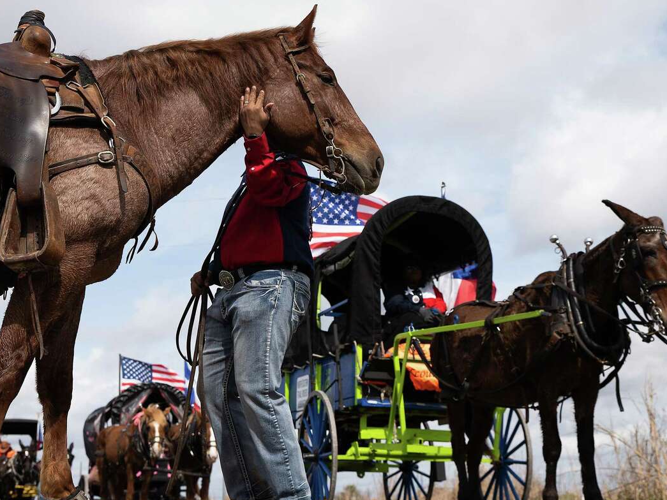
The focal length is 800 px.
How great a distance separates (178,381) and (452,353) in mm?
15345

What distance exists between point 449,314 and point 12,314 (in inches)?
249

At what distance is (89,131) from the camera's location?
317cm

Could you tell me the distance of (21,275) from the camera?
291cm

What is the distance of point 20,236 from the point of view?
290cm

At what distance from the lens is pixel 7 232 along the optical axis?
2867 millimetres

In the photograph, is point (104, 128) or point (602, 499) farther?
point (602, 499)

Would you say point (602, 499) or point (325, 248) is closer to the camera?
point (602, 499)

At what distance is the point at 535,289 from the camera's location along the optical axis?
776cm

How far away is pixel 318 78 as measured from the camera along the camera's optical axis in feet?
12.3

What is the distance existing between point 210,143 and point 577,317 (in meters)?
4.50

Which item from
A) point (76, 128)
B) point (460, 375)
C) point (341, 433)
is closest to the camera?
point (76, 128)

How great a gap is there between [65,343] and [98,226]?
64 cm

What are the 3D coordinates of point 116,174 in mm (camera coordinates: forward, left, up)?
(3114, 841, 293)

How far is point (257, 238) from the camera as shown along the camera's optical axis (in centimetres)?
364

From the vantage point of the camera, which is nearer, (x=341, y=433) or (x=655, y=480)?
(x=655, y=480)

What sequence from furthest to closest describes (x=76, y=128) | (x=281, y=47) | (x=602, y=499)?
(x=602, y=499) → (x=281, y=47) → (x=76, y=128)

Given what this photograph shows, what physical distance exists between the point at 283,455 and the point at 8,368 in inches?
47.2

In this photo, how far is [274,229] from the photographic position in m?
3.64

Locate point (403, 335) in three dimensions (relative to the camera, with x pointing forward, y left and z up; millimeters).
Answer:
(8392, -725, -888)

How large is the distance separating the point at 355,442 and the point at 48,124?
21.2 ft

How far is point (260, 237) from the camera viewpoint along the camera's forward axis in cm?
364

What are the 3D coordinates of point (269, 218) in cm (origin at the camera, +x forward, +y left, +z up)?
(368, 29, 14)
